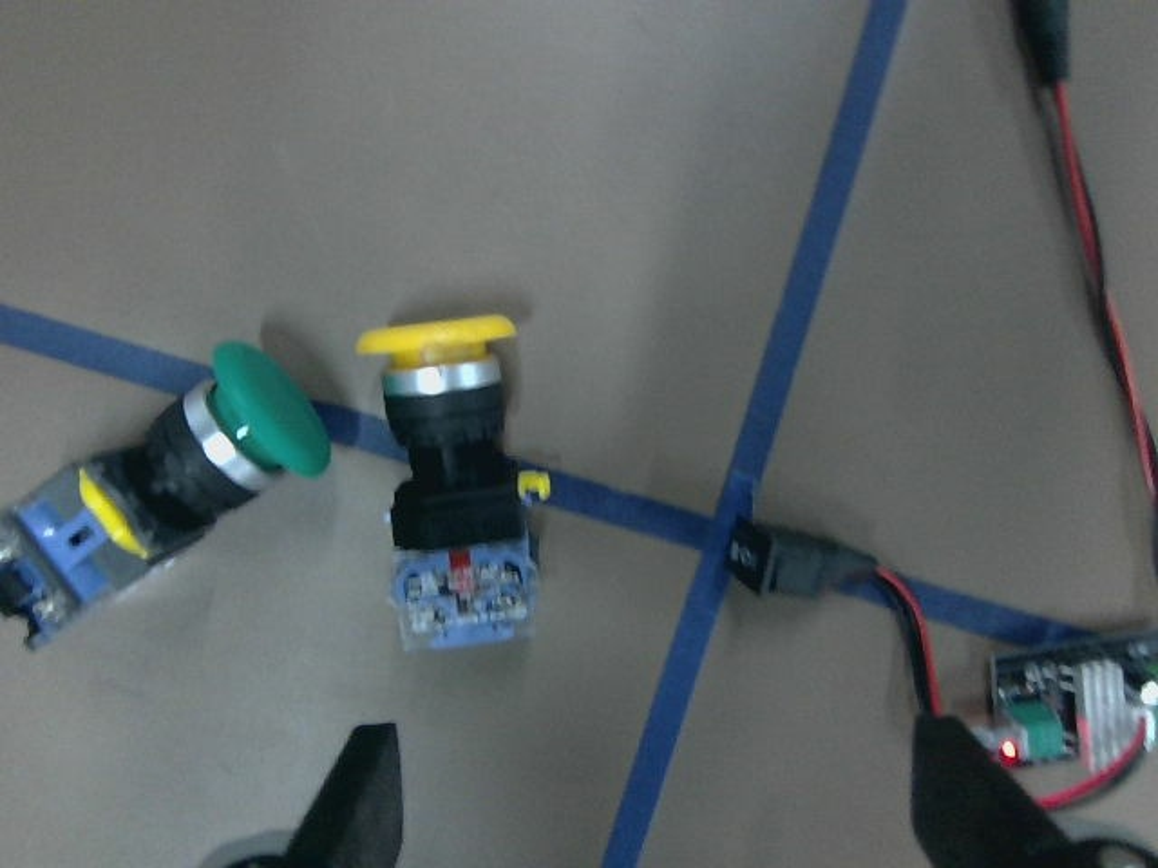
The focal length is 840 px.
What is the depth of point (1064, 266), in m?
0.236
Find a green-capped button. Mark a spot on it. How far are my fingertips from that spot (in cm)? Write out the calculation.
Where the fingertips would meet: pixel (648, 738), depth ≈ 16.0 cm
Green-capped button: pixel (259, 405), depth ≈ 19.6 cm
Forward = object depth − fingertip depth = 19.6 − 16.0 = 3.6 cm
Right of the fingertips ≈ -8.8 cm
Down from the fingertips ≈ -6.5 cm
Distance = √(forward² + right² + down²) = √(3.6² + (-8.8)² + (-6.5)²) = 11.5 cm
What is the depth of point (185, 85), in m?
0.216
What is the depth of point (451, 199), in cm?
22.4
